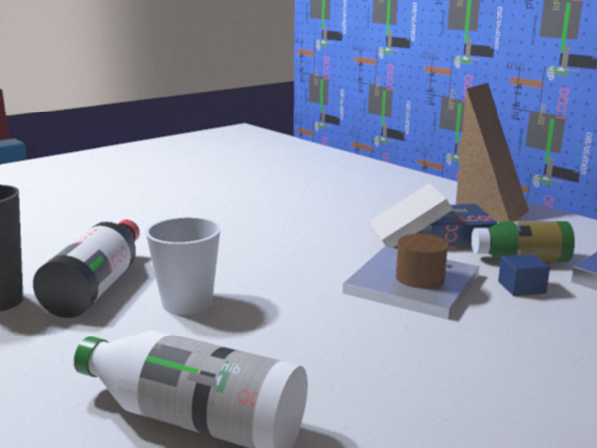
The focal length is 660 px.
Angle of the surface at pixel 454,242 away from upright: 0 deg
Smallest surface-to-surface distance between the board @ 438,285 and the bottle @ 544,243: 3 centimeters
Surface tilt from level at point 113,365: 60 deg
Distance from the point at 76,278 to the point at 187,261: 11 centimeters
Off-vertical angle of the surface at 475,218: 90 deg
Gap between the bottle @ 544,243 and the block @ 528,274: 3 centimeters
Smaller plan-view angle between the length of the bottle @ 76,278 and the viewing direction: 10 deg
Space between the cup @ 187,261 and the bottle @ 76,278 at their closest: 5 centimeters
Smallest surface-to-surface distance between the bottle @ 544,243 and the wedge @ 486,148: 9 centimeters
